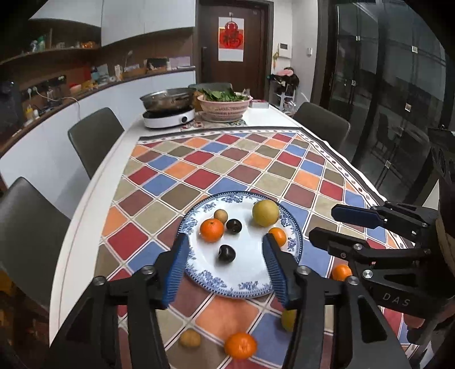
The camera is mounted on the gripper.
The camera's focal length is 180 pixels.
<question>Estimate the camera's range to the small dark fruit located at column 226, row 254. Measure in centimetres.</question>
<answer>24.9 cm</answer>
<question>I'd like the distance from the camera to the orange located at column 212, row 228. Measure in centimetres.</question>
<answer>27.7 cm</answer>
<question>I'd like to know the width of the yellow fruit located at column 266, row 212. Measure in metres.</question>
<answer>0.047 m</answer>
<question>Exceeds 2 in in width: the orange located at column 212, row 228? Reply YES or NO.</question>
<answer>NO</answer>
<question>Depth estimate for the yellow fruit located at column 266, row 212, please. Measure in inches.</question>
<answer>11.5 in</answer>
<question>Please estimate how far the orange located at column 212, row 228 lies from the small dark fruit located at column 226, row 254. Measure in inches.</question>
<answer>2.0 in</answer>
